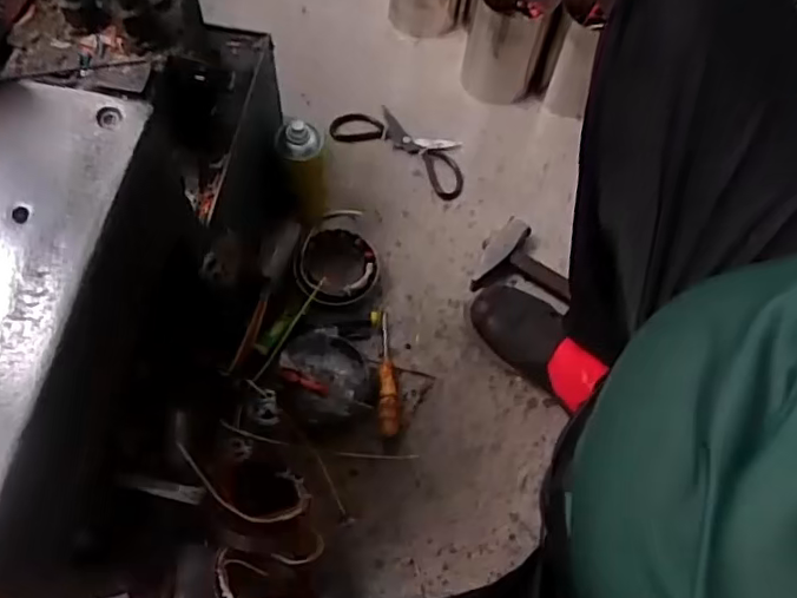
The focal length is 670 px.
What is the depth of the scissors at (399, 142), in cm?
104.3
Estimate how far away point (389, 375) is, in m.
0.89
